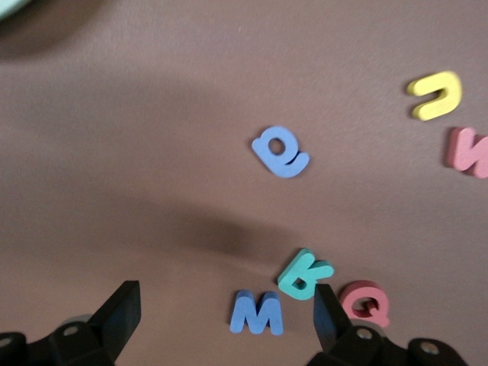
1. Is the pink q-shaped letter at 375,312 left or right of the robot hand? Tell me briefly.
Hmm, right.
2. How much more must the gripper move forward for its fingers to be level with the pink q-shaped letter at 375,312 in cm? Tell me briefly.
Approximately 3.7 cm.
3. up/down in my cam frame to face the pink q-shaped letter at 375,312
Tell me briefly.
Down, toward the pink q-shaped letter at 375,312.
